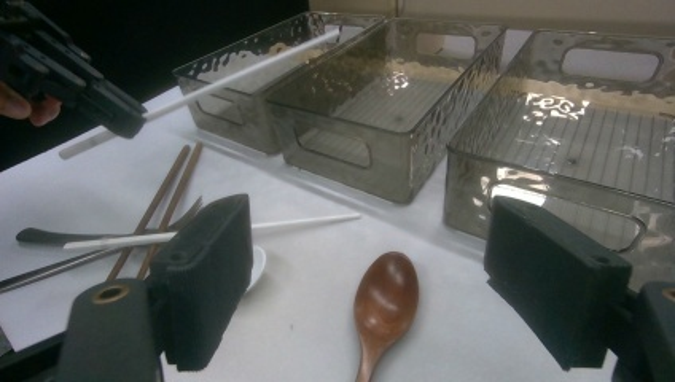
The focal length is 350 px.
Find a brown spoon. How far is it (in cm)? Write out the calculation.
Location: (387, 293)
Endpoints: (354, 316), (414, 316)
Apparent span = 414 - 354 = 60 px
Actual span ≈ 3.9 cm
Distance = focal length · actual span / apparent span = 350 · 3.9 / 60 = 22.8 cm
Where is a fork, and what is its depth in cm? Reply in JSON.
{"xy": [31, 234], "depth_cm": 33.8}
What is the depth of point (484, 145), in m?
0.324
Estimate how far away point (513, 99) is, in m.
0.379
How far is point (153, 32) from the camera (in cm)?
63.2
